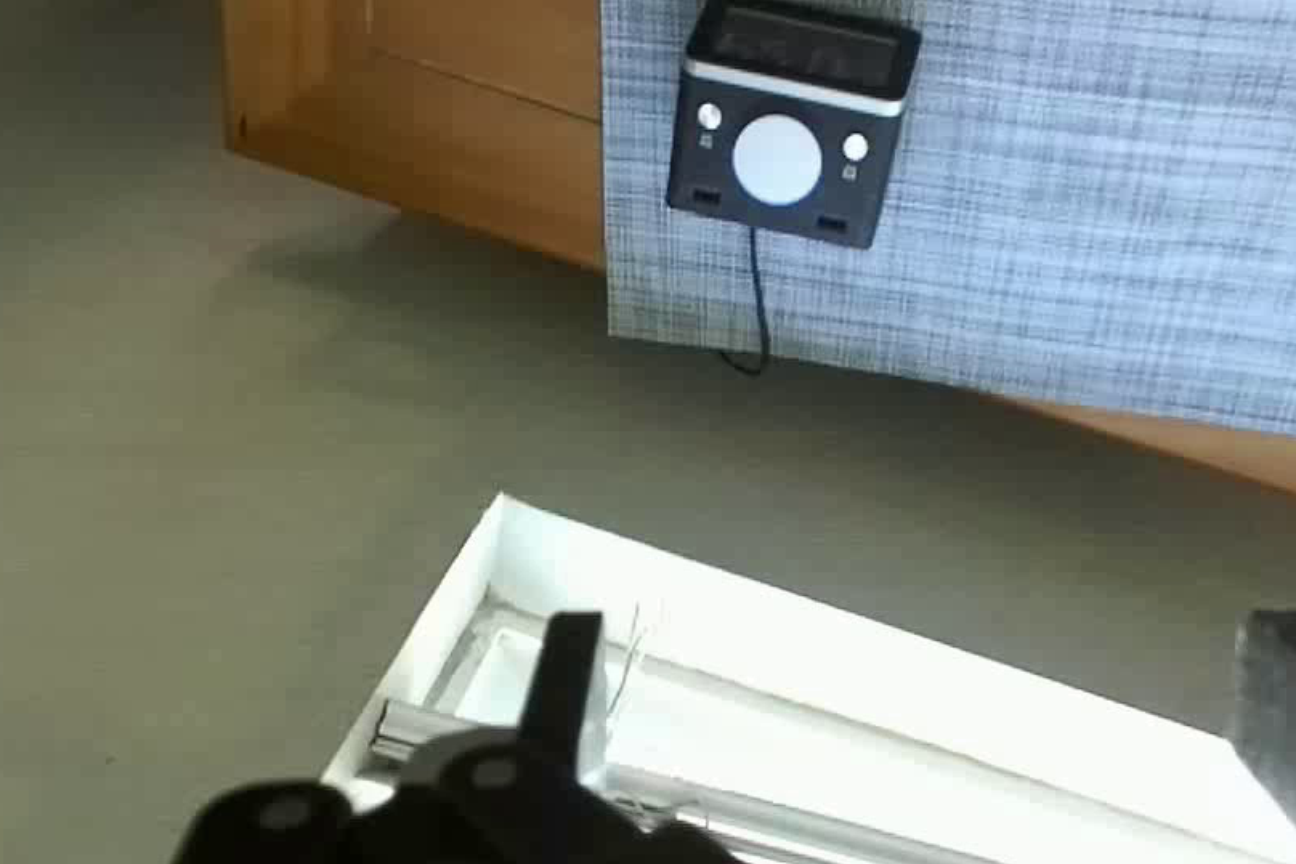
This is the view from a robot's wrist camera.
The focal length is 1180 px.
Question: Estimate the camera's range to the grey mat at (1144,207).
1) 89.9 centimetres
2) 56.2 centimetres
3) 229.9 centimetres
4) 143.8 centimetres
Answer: 2

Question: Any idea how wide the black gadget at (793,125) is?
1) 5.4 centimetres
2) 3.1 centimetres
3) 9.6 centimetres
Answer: 3

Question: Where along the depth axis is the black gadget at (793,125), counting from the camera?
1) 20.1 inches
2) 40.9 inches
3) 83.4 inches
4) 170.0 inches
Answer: 1

